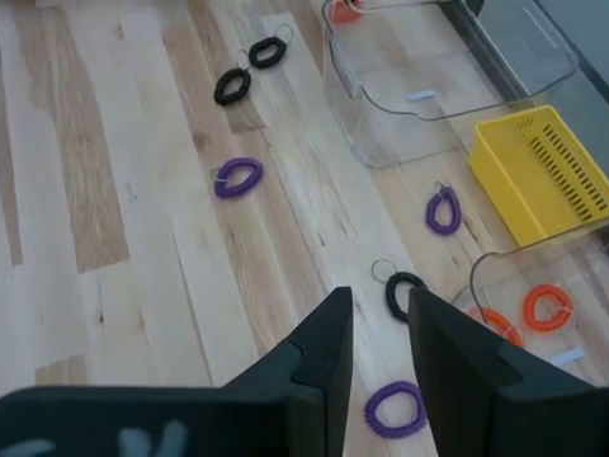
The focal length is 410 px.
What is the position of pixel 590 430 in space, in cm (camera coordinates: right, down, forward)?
(2.8, 2.0, 3.8)

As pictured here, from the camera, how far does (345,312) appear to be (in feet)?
0.291

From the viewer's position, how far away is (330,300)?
0.319 ft

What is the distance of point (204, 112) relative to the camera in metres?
0.487

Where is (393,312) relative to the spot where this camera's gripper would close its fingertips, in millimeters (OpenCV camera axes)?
(66, 62, 282)

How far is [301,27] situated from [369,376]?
1.491 ft

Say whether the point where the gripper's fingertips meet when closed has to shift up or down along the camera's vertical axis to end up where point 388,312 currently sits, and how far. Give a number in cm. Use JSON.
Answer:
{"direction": "down", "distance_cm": 6.3}

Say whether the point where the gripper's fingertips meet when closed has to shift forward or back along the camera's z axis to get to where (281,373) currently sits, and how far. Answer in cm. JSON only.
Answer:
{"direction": "back", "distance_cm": 4.5}

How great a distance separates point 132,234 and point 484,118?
40.3 cm

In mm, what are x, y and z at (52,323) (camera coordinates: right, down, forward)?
(-217, 82, 376)

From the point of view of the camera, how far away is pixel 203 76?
0.511 m

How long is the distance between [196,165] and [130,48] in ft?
0.628

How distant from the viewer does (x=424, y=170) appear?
18.48 inches

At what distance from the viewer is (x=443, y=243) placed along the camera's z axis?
1.411 ft

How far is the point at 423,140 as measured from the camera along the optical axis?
0.437 meters

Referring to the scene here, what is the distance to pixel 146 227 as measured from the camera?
1.379 feet

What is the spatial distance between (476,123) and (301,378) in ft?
1.535

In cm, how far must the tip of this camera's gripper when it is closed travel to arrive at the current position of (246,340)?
29.1

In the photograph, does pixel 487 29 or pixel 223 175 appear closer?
pixel 223 175

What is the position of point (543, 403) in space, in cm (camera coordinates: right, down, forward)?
(2.8, 2.0, 4.5)

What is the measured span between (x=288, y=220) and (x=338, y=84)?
0.529ft

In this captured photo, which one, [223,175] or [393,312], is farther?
[223,175]

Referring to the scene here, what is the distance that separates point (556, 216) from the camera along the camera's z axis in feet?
1.471

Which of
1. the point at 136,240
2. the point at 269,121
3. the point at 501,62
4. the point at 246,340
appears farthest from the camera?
the point at 501,62

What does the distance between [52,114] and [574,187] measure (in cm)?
58.8

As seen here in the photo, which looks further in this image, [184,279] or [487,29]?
[487,29]

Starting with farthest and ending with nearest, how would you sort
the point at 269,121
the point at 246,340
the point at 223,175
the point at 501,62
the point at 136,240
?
the point at 501,62, the point at 269,121, the point at 223,175, the point at 136,240, the point at 246,340
